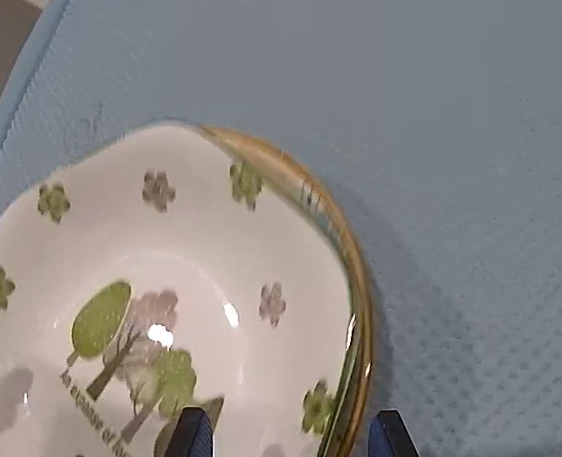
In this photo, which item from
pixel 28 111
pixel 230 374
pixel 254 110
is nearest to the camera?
pixel 230 374

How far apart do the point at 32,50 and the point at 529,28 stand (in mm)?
367

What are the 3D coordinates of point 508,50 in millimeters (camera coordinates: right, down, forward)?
(109, -89, 216)

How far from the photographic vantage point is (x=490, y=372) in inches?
6.48

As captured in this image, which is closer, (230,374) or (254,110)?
(230,374)

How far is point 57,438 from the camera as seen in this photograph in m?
0.188

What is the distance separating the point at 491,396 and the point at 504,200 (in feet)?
0.256

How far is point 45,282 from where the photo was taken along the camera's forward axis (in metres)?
0.207

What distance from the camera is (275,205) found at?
0.166 metres

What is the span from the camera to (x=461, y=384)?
167 millimetres

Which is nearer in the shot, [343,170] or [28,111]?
[343,170]

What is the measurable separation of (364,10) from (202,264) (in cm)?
16.6

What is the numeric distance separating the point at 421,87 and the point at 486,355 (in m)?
0.125

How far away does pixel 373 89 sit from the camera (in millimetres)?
231

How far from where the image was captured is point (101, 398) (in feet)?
0.629

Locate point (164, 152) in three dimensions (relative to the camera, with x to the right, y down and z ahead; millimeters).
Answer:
(-46, -31, 193)

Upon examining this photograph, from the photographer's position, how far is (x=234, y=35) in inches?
11.05

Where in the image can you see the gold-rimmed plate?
(351, 250)
